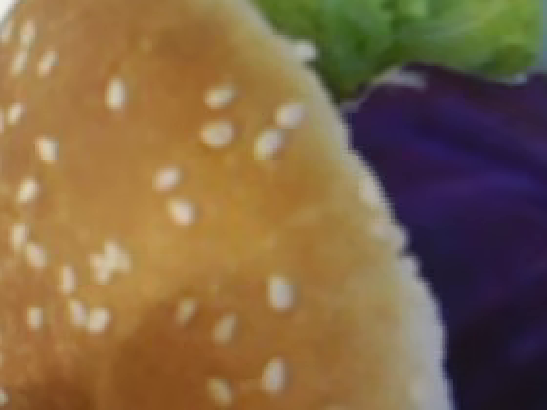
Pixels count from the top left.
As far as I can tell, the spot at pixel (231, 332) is 7 centimeters from the camera.
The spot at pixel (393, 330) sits 7 centimeters from the camera.
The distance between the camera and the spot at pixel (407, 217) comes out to 12 centimeters.
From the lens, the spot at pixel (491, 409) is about 13 centimeters away.
